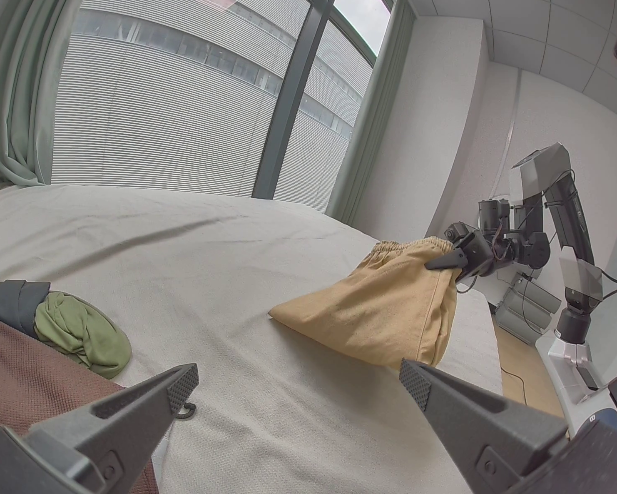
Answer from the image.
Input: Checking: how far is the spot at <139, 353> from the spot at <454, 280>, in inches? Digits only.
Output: 17.1
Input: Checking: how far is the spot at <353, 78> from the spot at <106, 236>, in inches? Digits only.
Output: 84.2
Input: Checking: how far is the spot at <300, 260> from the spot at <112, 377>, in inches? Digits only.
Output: 20.3
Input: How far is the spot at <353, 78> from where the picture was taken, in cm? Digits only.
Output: 164.1
